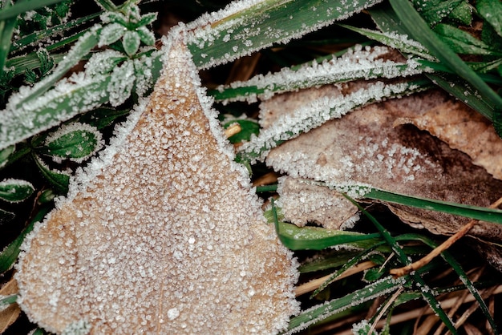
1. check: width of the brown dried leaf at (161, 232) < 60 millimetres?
yes
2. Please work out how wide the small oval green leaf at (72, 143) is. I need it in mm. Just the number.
7
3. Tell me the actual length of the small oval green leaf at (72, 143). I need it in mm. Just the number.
12
